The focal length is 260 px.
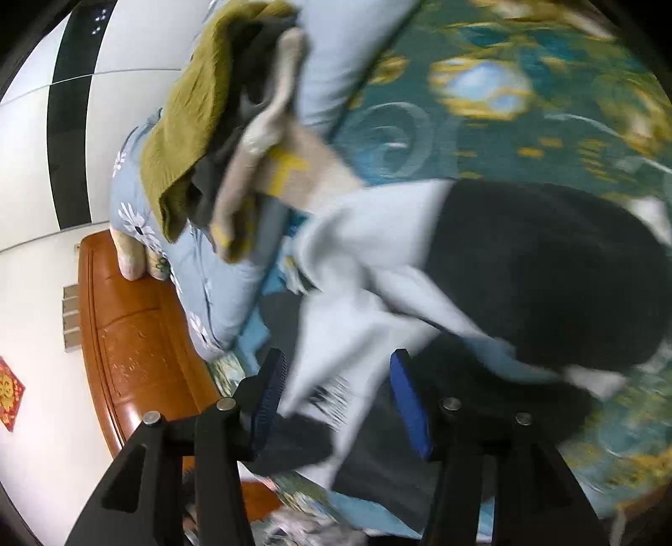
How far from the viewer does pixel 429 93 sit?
17.2 cm

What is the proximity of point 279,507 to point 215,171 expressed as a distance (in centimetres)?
125.3

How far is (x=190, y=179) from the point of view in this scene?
0.906ft

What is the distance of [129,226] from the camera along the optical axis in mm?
742

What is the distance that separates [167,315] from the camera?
105.1 cm

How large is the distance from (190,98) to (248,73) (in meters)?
0.081

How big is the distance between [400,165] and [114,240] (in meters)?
1.239

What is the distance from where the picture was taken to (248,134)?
23.4 centimetres

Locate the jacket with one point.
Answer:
(546, 269)

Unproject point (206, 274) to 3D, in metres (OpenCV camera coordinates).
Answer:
(-0.298, -0.034, 0.553)

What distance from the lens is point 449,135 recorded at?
174 mm

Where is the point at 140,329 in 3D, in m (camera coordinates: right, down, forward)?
(-0.908, 0.193, 0.948)

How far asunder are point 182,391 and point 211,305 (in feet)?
2.083

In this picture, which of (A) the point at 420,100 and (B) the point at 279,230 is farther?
(B) the point at 279,230

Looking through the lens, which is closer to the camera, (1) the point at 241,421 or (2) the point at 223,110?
(1) the point at 241,421

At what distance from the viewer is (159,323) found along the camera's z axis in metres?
1.012

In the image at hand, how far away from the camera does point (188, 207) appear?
32.0 cm
